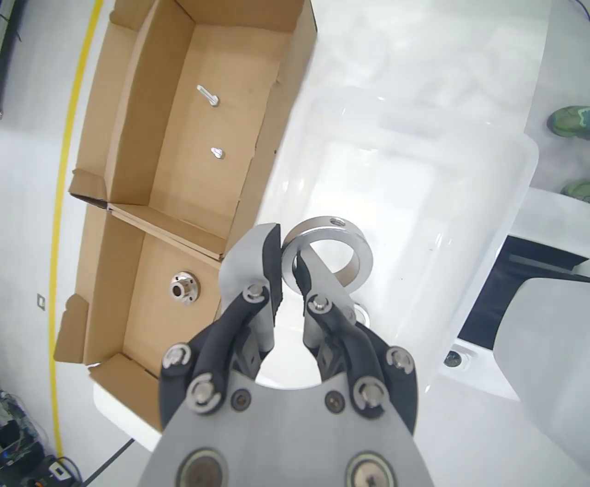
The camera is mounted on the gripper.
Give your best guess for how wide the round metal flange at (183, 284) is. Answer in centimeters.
That'd be about 4.9 centimeters.
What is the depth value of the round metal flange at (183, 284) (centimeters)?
Its depth is about 35.3 centimeters.
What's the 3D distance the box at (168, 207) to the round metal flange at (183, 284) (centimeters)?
~13.5 centimeters
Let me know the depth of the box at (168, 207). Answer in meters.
0.372 meters from the camera.
